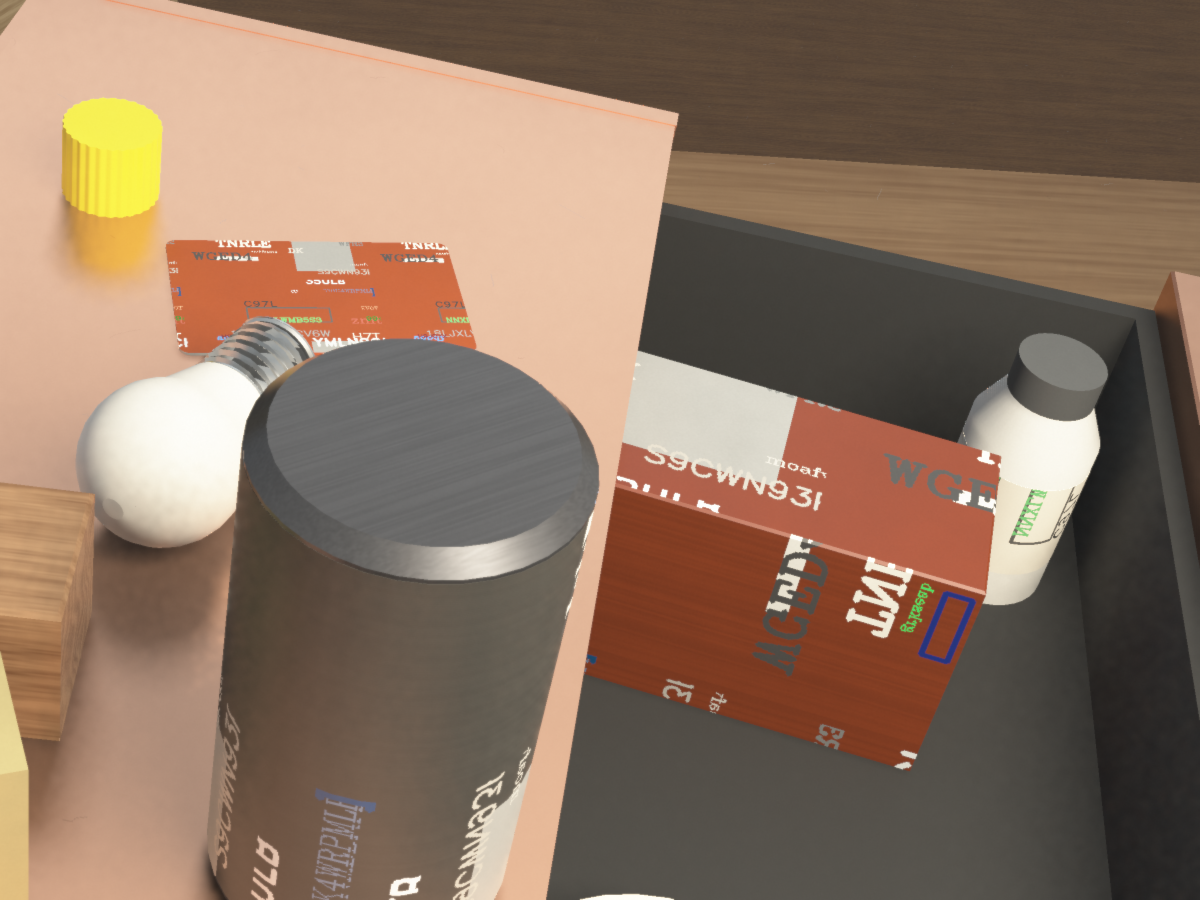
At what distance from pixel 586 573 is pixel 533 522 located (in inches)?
6.77

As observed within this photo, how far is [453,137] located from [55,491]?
0.258 m

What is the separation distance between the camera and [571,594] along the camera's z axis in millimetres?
379

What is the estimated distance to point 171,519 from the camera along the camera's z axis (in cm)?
48.1

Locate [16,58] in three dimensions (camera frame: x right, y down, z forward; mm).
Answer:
(-193, -129, 660)

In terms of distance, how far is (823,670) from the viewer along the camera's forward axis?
612 mm

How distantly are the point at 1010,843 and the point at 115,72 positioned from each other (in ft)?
1.253

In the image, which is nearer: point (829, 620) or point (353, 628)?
point (353, 628)

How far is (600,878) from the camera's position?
578 mm

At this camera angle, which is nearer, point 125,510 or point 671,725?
point 125,510

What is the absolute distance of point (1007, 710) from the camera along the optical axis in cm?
66.0

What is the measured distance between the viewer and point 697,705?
0.634 metres

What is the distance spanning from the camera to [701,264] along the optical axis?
723 millimetres

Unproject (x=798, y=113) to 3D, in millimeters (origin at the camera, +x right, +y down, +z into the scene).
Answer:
(292, -496, 2948)

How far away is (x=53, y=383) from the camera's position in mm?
543

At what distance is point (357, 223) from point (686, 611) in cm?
15.8

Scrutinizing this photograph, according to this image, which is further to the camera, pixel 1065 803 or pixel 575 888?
pixel 1065 803
